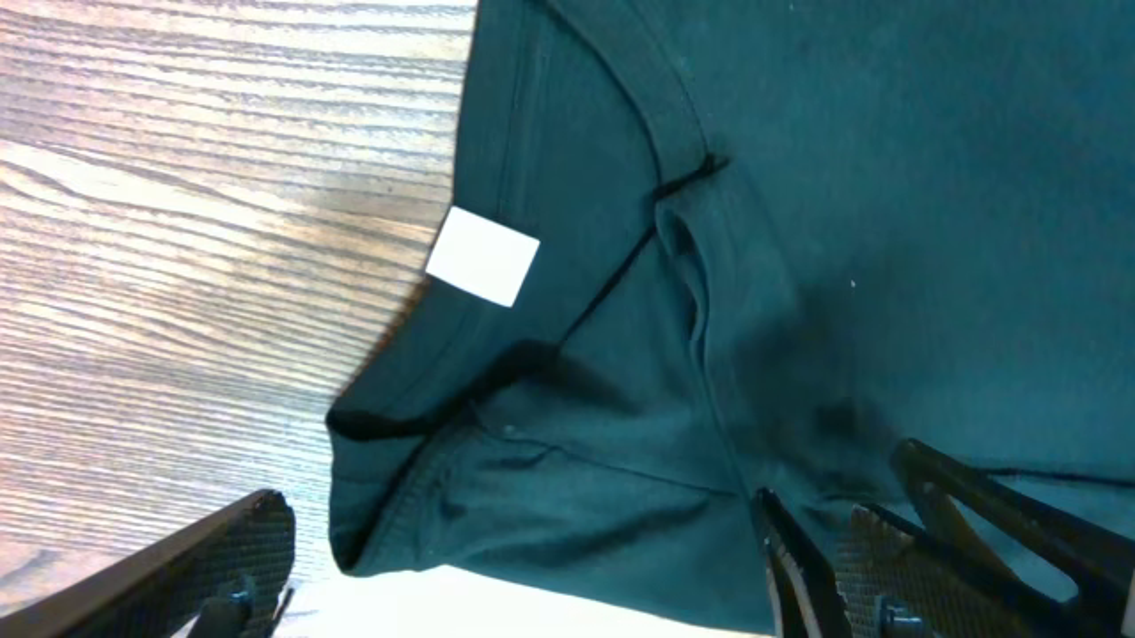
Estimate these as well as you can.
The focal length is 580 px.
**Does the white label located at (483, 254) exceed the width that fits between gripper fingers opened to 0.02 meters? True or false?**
true

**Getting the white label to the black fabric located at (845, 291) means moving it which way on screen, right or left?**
right

